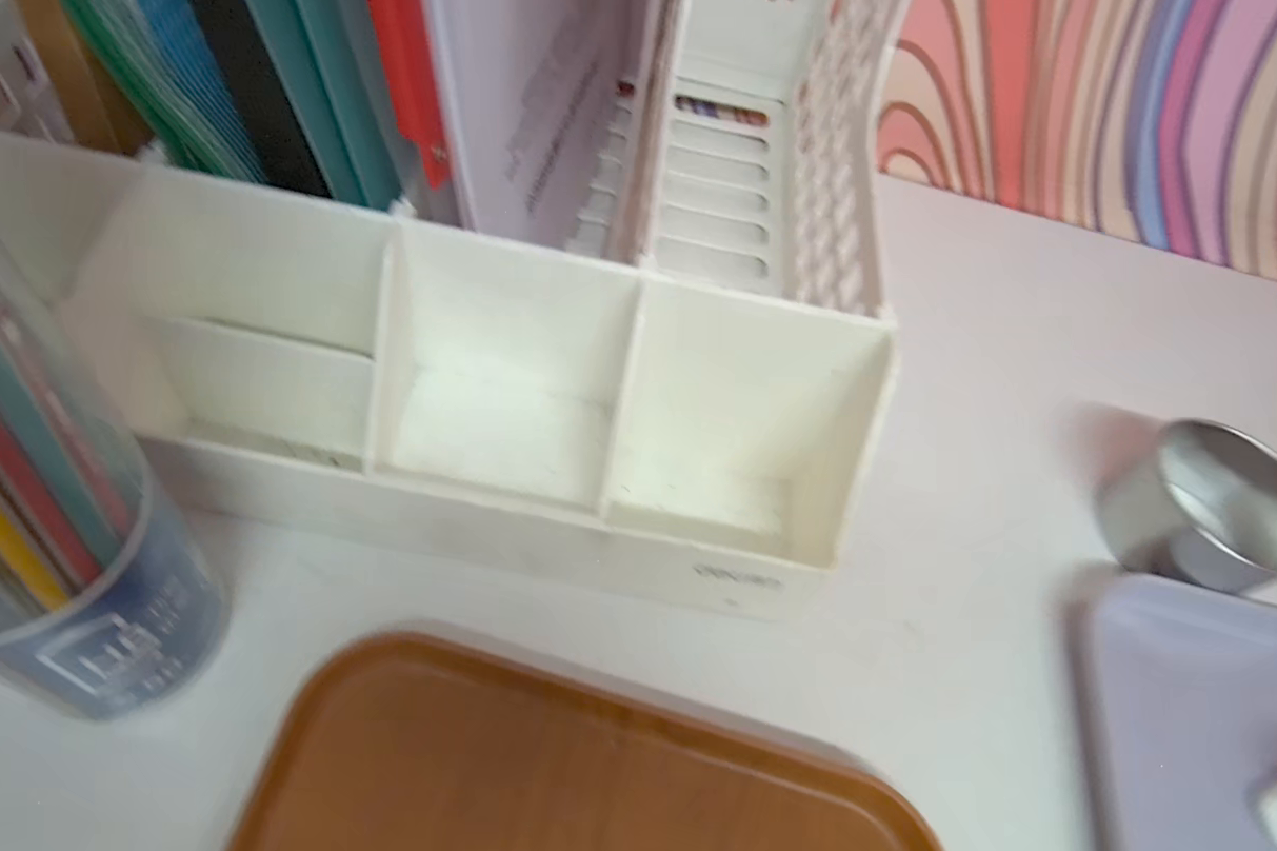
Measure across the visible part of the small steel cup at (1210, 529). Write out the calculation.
Actual span ≈ 6.8 cm
Edge pixels: (1197, 586), (1234, 430)
Span in the image = sqrt((1234 - 1197)^2 + (586 - 430)^2) = 160 px
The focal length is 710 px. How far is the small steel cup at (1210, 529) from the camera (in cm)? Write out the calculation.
Distance from the camera = focal length * actual span / span in the image = 710 * 6.8 / 160 = 30.2 cm
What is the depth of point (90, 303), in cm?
20.4
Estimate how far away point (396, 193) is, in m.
0.227
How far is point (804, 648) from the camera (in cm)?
27.1
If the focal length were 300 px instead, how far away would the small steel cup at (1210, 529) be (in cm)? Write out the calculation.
Distance from the camera = focal length * actual span / span in the image = 300 * 6.8 / 160 = 12.8 cm
